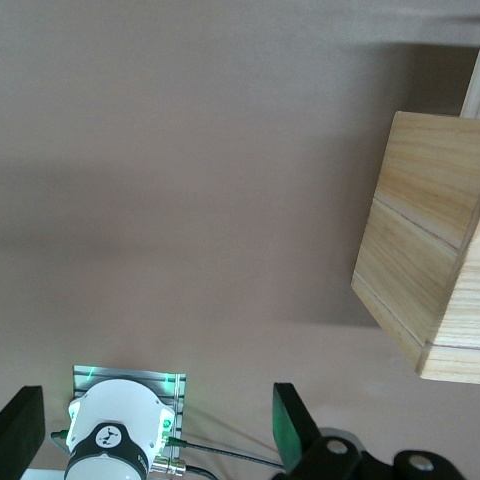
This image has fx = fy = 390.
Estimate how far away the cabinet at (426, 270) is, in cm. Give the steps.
Actual size ≈ 28.0 cm
Endpoints: (426, 115), (426, 378)
Apparent size = 378 - 115 = 263 px
Distance = focal length * actual size / apparent size = 390 * 28.0 / 263 = 41.5 cm
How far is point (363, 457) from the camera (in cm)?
10.0
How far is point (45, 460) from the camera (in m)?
0.72
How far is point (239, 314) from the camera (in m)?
0.60
